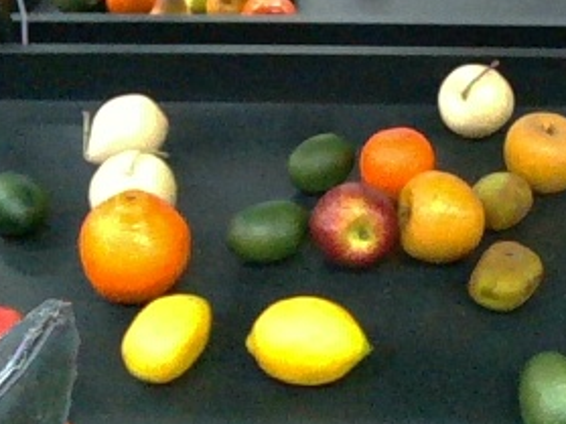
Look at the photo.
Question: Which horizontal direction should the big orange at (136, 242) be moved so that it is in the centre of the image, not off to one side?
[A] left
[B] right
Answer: B

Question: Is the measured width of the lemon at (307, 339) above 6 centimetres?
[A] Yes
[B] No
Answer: A

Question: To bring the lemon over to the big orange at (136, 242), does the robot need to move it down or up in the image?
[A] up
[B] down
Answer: A

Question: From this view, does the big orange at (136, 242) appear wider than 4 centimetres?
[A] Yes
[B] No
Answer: A

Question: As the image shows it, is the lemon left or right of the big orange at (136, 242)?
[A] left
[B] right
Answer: B

